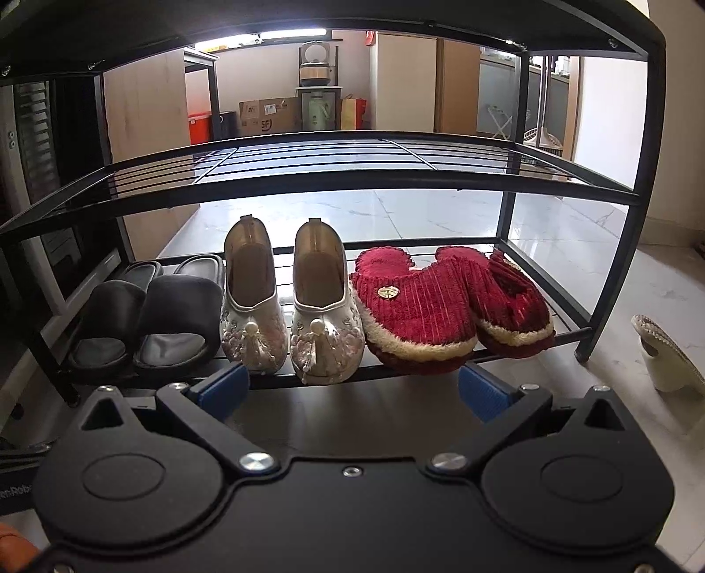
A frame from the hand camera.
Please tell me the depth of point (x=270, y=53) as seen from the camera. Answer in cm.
216.5 centimeters.
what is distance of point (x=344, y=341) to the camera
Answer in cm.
31.6 centimeters.
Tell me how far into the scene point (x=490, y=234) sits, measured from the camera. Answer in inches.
30.5 inches.
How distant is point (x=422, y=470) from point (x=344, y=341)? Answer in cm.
26.2 centimeters.
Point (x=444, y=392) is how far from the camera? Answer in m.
0.378 meters.
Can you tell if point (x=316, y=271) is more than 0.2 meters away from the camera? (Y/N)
Y.
